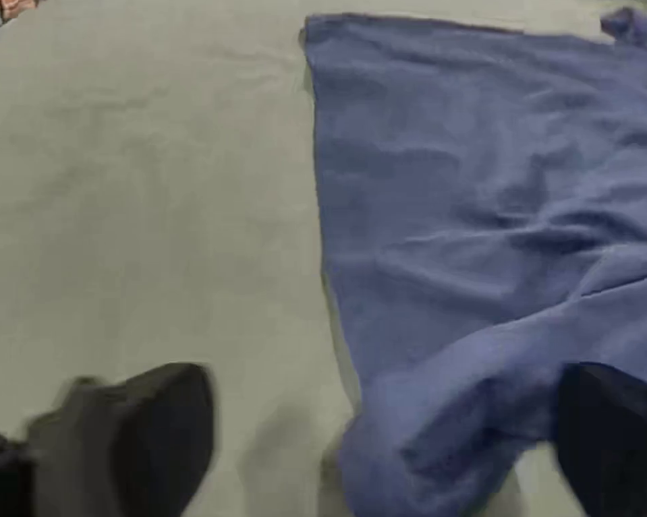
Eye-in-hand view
spatial distance the point at 316,53 to the point at 341,120 (cm) ... 10.2
sensor-to-point at 341,120 distance (cm) ... 21.2
sensor-to-point at 379,55 distance (cm) ... 27.4
